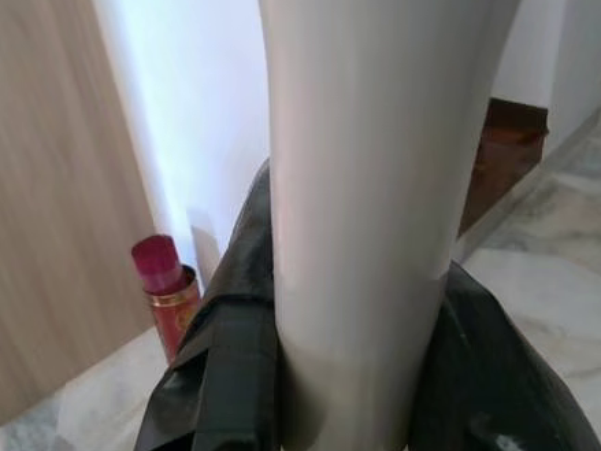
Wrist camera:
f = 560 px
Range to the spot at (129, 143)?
1073 mm

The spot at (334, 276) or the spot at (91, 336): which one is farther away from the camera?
The spot at (91, 336)

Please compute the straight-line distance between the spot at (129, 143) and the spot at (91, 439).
558 mm

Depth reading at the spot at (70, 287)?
1081 mm

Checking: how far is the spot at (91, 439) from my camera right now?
1020 mm

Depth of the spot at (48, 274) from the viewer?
1038 mm

